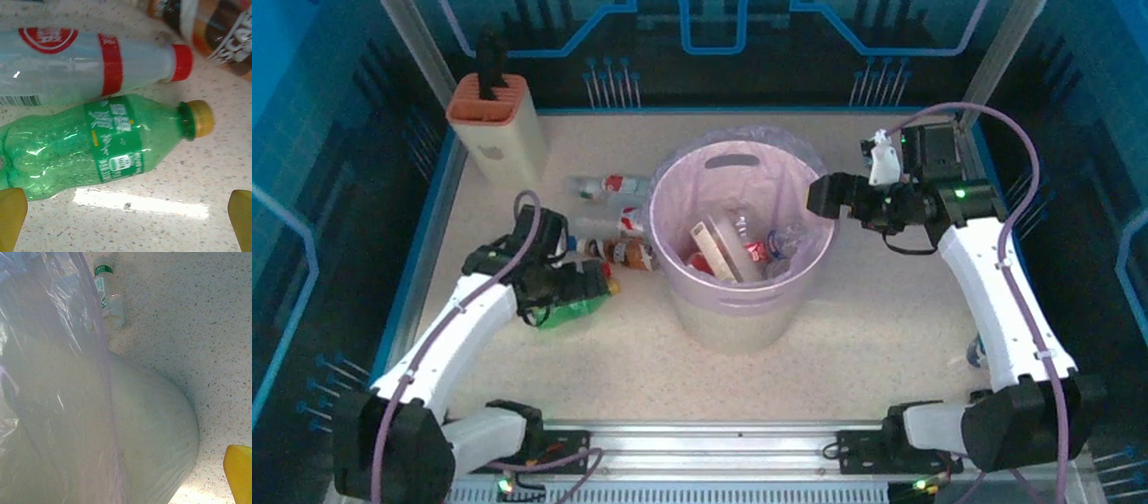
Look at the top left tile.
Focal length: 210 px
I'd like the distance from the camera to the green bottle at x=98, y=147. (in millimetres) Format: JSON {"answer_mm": 133}
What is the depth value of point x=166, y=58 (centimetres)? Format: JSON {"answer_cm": 15.7}
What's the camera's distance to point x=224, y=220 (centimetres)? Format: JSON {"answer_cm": 21.7}
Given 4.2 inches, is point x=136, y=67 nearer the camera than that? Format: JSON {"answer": false}
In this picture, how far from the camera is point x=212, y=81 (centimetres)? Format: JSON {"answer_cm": 19.6}
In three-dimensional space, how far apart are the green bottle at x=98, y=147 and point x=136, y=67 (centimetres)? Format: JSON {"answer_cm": 6.3}
